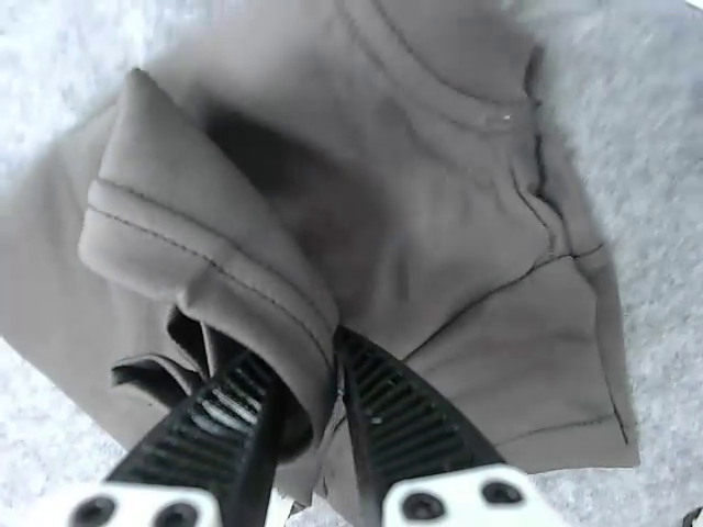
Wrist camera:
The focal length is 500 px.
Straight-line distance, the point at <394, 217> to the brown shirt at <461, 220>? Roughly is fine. ~1 inch
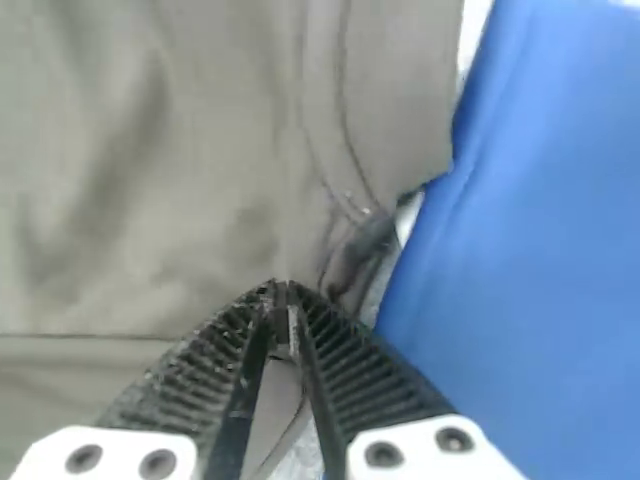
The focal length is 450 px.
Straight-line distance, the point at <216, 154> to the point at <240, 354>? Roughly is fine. ~2 inches
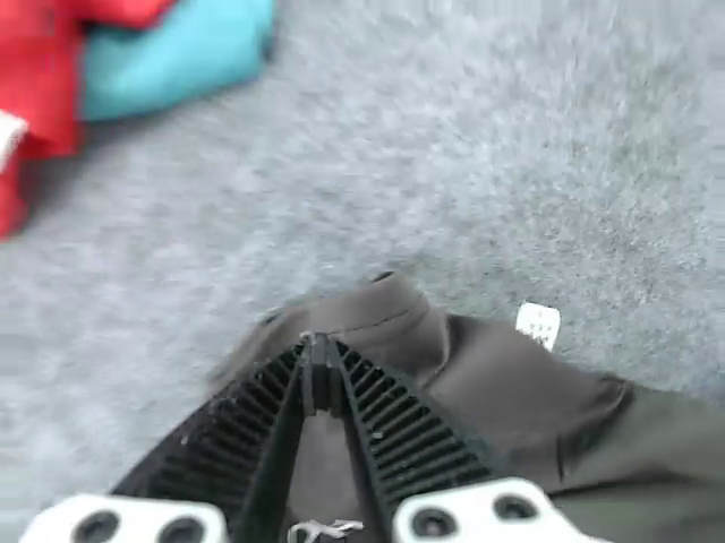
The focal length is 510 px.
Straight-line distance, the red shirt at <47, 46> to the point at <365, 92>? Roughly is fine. ~4 inches
